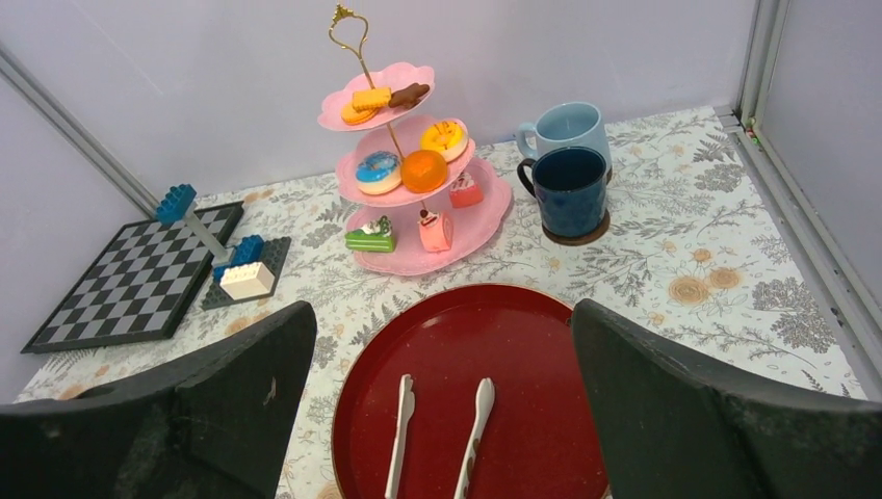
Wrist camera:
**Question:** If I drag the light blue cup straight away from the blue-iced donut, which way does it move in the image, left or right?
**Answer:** right

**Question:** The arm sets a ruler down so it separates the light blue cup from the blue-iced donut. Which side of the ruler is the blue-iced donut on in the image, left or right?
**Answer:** left

